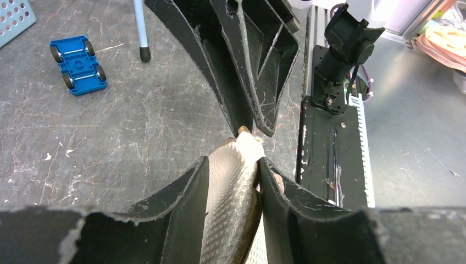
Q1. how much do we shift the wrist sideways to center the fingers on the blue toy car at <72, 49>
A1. 266 millimeters left

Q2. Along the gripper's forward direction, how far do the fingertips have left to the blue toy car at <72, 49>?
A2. 271 millimeters

